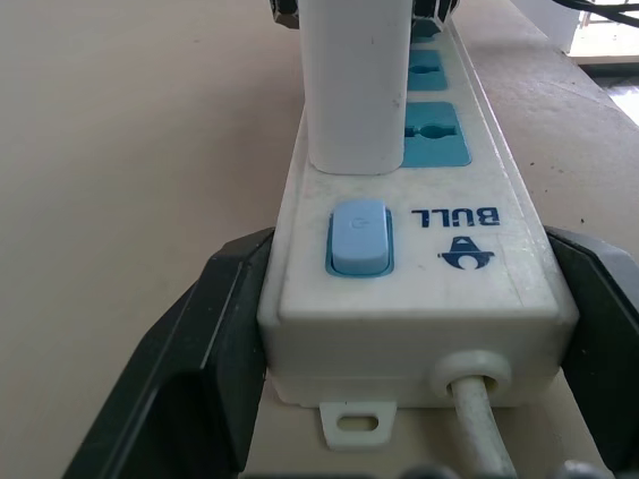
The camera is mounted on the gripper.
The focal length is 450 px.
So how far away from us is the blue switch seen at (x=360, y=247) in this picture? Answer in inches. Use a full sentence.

The camera is separated from the blue switch seen at (x=360, y=247) by 3.3 in.

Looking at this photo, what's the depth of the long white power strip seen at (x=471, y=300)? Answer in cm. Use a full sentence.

The long white power strip seen at (x=471, y=300) appears at a camera distance of 7.9 cm.

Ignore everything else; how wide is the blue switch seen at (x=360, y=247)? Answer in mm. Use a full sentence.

Width-wise, the blue switch seen at (x=360, y=247) comes in at 12 mm.

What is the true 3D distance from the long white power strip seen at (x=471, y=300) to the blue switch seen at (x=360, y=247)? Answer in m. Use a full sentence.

The blue switch seen at (x=360, y=247) lies at a distance from the long white power strip seen at (x=471, y=300) of about 0.022 m.

